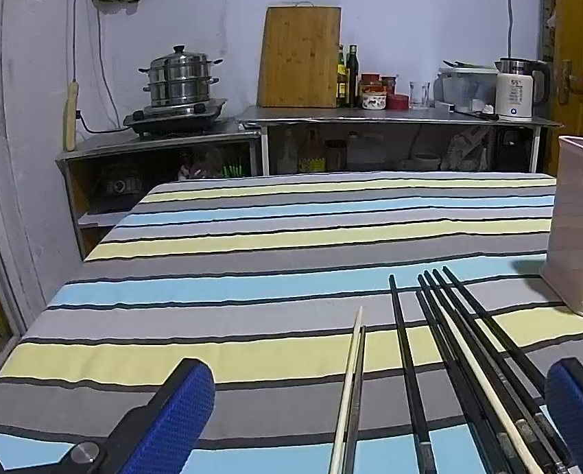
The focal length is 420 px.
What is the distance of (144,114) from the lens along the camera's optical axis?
4.444 feet

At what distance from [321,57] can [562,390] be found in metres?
1.73

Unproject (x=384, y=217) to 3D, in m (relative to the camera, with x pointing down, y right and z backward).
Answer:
(-0.025, 0.119, -0.535)

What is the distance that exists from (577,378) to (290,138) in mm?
1641

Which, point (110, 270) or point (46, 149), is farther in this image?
point (46, 149)

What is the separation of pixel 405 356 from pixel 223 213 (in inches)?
14.50

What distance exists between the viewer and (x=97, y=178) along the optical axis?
1.51m

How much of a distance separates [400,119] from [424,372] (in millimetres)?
1233

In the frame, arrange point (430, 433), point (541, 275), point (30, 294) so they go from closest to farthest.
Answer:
1. point (430, 433)
2. point (541, 275)
3. point (30, 294)

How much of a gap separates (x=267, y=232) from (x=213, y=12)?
1.49 m

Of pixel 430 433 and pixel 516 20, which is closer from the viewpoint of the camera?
pixel 430 433

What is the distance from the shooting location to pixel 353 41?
1.66m

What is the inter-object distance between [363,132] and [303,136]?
9.97 inches

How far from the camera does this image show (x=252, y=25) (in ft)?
5.39

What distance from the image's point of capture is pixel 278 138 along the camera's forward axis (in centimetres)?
164.1

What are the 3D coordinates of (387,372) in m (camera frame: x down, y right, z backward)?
(0.092, 0.062, -0.269)

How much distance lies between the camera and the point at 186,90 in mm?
1432

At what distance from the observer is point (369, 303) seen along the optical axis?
35.1 cm

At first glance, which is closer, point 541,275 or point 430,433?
point 430,433

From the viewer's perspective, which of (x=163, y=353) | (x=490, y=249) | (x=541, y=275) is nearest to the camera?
(x=163, y=353)

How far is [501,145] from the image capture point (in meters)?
1.69

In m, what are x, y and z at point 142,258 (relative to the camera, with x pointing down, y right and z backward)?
(0.024, -0.172, -0.461)

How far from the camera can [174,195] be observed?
2.246ft
